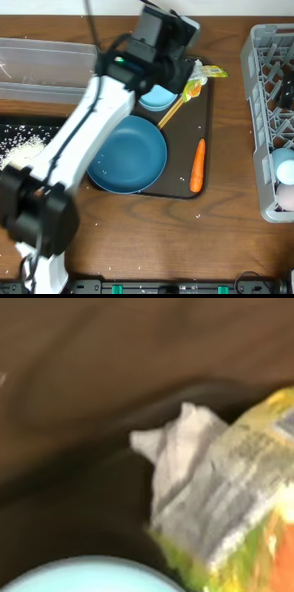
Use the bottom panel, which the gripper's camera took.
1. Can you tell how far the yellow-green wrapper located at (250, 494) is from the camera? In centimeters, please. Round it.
26 centimeters.
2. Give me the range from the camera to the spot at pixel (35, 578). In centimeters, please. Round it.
26 centimeters.
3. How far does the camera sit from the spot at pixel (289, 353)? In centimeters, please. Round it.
35 centimeters.
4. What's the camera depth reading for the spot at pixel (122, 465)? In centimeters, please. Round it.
33 centimeters.
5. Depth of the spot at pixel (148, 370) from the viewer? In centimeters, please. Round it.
35 centimeters.
